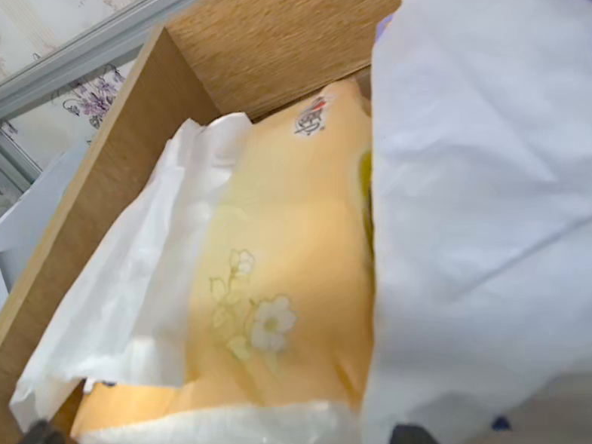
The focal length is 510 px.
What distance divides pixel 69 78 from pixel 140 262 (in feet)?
1.41

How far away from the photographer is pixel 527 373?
101 mm

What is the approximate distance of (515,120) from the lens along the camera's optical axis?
11.5 cm

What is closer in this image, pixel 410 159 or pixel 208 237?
pixel 410 159

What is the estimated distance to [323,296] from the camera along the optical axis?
12.5 centimetres

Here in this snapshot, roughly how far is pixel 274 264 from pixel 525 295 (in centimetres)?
5.7

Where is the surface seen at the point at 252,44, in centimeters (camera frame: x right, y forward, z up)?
(-2.6, 28.5, 9.6)

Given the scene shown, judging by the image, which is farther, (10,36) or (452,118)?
(10,36)

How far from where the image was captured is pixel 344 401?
0.12 meters

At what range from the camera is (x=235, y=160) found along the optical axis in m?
0.17

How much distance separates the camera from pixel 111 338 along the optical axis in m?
0.13

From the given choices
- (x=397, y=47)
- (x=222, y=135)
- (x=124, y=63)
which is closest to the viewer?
(x=397, y=47)

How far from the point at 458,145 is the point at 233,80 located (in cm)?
20.6

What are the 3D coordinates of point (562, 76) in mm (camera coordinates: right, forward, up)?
(55, 115, 29)

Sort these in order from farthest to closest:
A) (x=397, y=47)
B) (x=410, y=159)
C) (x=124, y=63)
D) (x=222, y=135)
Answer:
(x=124, y=63), (x=222, y=135), (x=397, y=47), (x=410, y=159)

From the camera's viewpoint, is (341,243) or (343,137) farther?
(343,137)

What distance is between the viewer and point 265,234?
0.466ft

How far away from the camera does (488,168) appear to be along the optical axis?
0.370 ft

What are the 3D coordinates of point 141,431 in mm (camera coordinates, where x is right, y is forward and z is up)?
(-42, 137, -52)

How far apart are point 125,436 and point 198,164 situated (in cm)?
8.1

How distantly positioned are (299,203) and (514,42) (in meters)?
0.06

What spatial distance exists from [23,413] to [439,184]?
122 millimetres

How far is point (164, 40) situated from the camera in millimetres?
273
